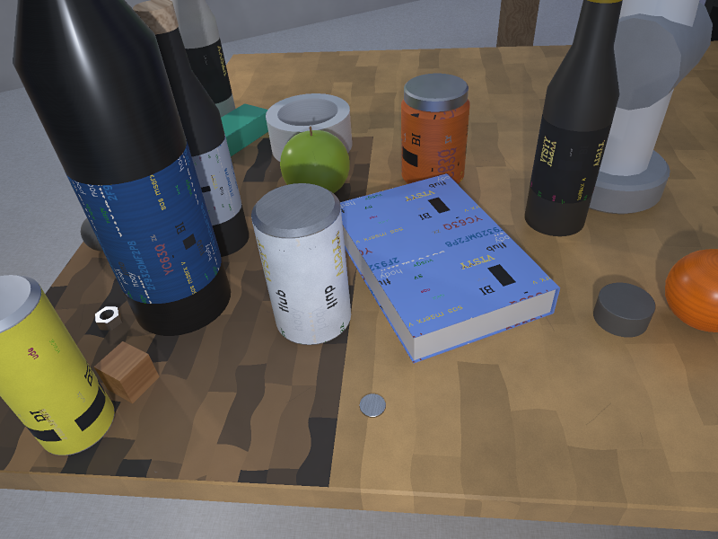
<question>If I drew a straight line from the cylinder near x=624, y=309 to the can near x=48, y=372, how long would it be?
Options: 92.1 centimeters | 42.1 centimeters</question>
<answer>42.1 centimeters</answer>
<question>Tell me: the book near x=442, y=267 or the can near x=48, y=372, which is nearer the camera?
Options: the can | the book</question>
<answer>the can</answer>
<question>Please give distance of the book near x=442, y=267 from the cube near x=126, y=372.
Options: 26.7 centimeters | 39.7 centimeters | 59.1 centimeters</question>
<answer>26.7 centimeters</answer>
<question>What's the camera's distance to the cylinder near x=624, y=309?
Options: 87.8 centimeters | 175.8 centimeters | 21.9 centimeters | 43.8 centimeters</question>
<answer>43.8 centimeters</answer>
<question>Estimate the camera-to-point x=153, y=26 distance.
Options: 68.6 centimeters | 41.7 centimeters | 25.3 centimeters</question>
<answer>41.7 centimeters</answer>
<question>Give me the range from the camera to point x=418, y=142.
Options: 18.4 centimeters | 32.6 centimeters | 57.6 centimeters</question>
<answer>57.6 centimeters</answer>
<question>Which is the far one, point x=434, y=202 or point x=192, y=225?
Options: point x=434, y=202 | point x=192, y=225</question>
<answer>point x=434, y=202</answer>
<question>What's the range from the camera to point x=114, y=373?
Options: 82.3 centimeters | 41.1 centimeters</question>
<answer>41.1 centimeters</answer>
